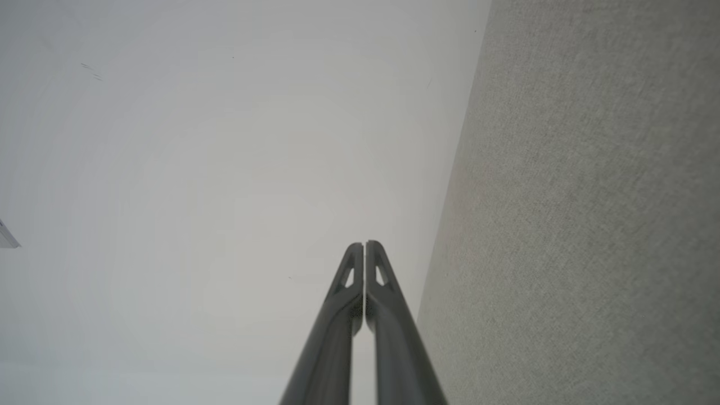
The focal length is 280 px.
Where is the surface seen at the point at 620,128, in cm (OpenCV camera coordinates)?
(13.3, -3.7, 13.8)

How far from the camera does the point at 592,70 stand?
15.5 centimetres

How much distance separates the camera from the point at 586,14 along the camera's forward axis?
16.0 cm

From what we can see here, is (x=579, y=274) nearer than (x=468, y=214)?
Yes

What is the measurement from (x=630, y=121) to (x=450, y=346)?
12.98 inches

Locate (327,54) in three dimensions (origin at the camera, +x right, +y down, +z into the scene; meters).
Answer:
(-0.052, -0.229, 0.435)

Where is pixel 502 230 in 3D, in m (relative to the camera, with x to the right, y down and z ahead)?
(0.126, 0.026, 0.246)

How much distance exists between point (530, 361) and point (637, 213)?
0.138m

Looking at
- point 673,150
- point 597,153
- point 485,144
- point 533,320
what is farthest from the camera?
point 485,144

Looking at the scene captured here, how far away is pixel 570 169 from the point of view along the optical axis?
0.170m

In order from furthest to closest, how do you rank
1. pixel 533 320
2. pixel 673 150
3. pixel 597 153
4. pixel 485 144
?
pixel 485 144, pixel 533 320, pixel 597 153, pixel 673 150

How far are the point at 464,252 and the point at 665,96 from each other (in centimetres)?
23.6

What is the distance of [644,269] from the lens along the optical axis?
0.125 metres

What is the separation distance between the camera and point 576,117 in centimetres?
16.7

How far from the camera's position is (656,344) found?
119 millimetres

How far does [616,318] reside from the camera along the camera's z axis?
13.9 centimetres

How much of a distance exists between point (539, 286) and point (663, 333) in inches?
3.17

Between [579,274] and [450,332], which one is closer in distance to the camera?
[579,274]

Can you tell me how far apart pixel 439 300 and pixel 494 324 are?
0.549 feet

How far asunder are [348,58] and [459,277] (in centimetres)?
36.3

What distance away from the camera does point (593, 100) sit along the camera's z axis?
0.506 ft

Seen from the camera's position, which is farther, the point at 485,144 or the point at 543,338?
the point at 485,144

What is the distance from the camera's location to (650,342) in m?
0.121
